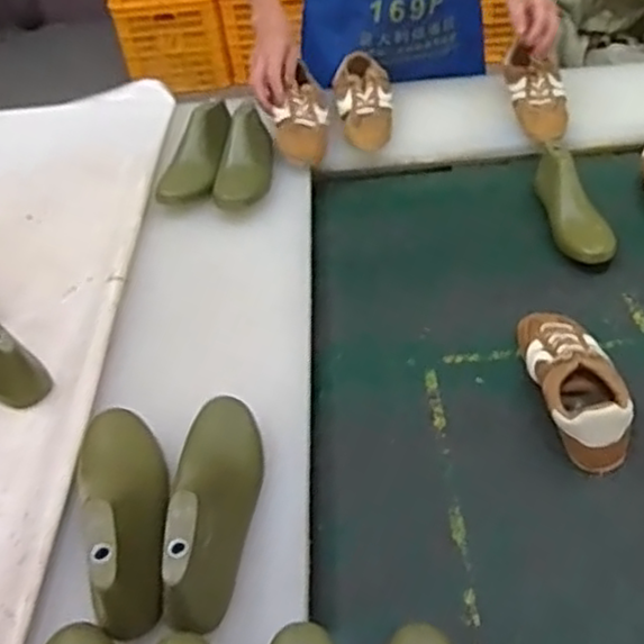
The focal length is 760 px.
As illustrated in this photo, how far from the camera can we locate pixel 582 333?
84.5cm

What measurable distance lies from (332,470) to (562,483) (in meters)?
0.240

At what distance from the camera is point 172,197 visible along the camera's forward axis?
3.642ft

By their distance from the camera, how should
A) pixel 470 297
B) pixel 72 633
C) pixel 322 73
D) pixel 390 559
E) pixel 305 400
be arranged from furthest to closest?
pixel 322 73, pixel 470 297, pixel 305 400, pixel 390 559, pixel 72 633

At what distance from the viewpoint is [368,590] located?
0.700 meters

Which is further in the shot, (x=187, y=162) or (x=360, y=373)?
(x=187, y=162)

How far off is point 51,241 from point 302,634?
28.38 inches

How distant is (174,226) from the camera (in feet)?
3.588

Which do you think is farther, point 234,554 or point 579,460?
point 579,460

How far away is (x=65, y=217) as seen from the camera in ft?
3.758

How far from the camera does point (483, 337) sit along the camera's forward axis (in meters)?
0.924

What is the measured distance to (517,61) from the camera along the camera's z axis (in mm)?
1259

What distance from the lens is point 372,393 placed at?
876 millimetres

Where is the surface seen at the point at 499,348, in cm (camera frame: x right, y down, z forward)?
(21.7, 3.3, 90.7)

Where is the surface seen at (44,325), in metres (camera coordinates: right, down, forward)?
(-0.337, 0.004, 0.962)

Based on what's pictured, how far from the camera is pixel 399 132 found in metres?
1.238

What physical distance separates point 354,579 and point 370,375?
259mm

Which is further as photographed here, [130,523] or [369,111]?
[369,111]

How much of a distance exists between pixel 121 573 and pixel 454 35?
110.2cm

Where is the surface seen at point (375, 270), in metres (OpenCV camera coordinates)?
(0.075, -0.071, 1.042)

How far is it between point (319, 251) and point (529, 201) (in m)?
0.344

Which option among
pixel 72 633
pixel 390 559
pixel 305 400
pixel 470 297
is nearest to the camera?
pixel 72 633

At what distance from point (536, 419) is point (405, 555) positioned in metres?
0.222
